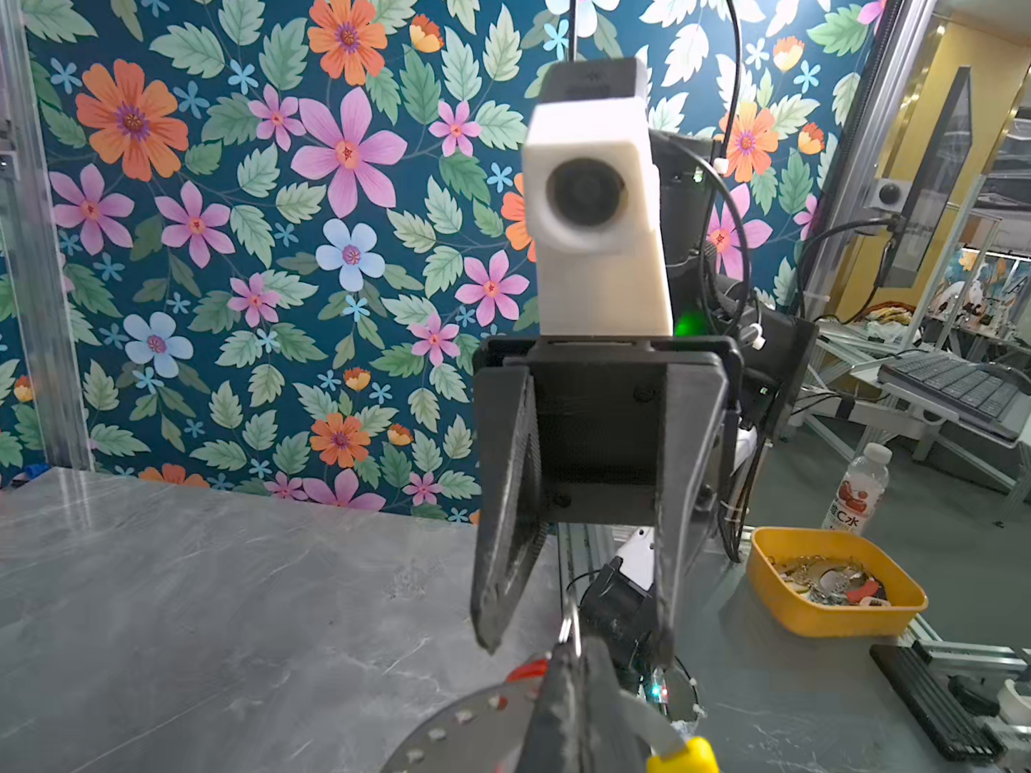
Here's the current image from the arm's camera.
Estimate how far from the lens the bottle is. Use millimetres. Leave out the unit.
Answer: 845
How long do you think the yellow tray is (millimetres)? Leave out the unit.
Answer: 268
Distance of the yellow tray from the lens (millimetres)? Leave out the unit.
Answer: 781
